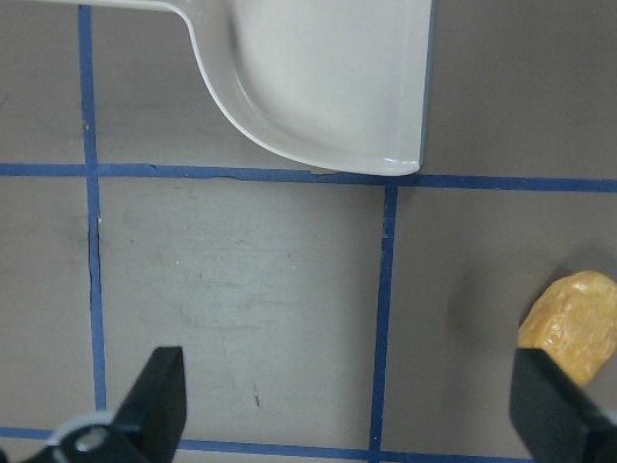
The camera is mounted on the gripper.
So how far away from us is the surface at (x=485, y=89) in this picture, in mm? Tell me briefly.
Close to 420 mm.
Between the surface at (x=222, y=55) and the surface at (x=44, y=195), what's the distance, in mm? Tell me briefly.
Roughly 183 mm.
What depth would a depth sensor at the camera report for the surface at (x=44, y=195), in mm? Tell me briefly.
439 mm, roughly.
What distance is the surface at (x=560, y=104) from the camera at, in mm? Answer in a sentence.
That's 420 mm.
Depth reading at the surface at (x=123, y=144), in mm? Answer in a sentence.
Its depth is about 434 mm.
